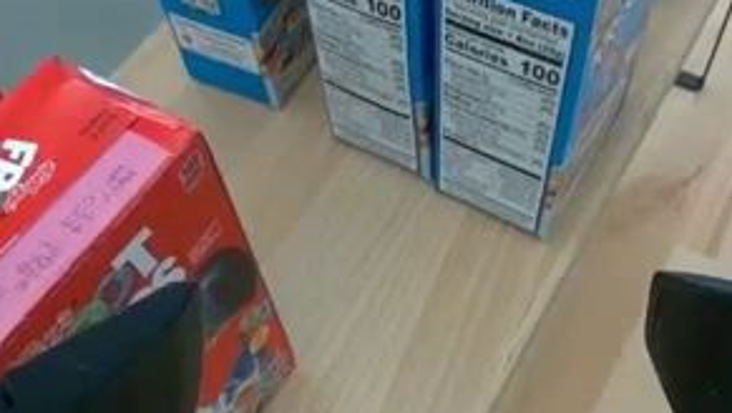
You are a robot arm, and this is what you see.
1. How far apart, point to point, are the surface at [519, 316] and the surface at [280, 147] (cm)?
10.9
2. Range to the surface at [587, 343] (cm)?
41.6
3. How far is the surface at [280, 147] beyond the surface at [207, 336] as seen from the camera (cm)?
10.7
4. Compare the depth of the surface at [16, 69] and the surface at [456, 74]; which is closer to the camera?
surface at [456, 74]
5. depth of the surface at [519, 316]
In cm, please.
26.7
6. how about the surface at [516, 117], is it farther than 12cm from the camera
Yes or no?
Yes
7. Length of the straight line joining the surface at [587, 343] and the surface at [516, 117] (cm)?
21.6
